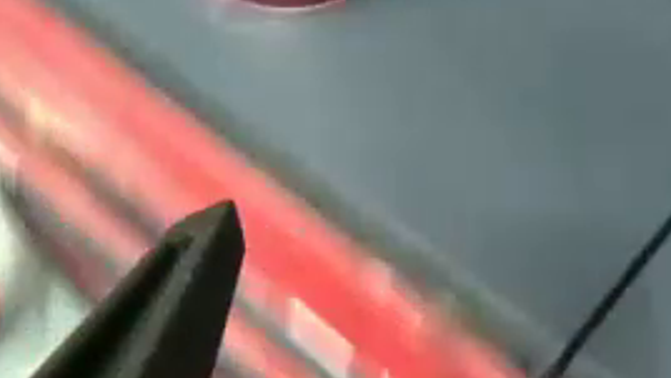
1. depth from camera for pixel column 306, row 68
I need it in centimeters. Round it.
Around 27 centimeters
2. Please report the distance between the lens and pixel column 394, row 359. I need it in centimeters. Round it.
Around 25 centimeters
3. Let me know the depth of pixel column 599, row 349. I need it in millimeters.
Around 207 millimeters
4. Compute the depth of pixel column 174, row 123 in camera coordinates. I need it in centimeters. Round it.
Around 27 centimeters
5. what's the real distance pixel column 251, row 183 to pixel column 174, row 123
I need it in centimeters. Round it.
Around 3 centimeters
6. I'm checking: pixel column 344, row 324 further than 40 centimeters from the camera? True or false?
False
